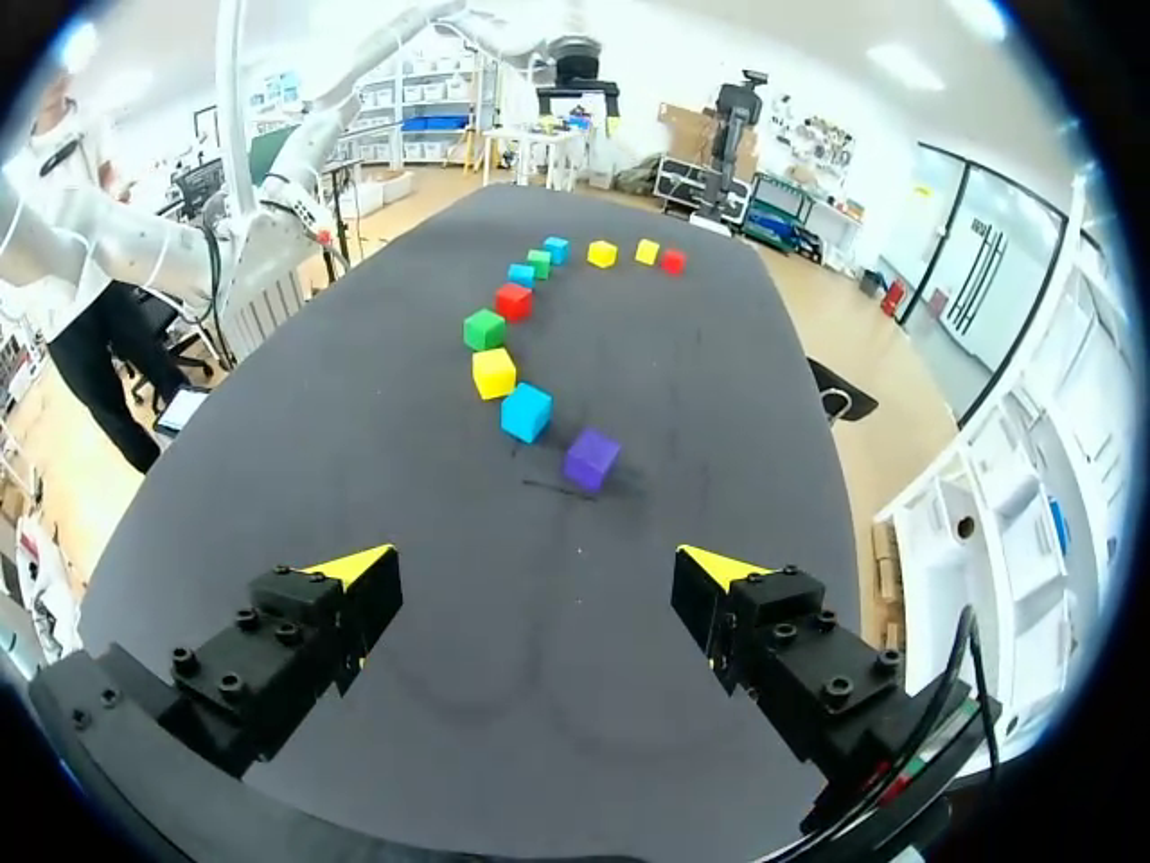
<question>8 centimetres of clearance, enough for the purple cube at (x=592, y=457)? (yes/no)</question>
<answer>Yes.</answer>
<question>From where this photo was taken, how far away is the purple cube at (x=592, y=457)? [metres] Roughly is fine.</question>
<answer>0.27 metres.</answer>
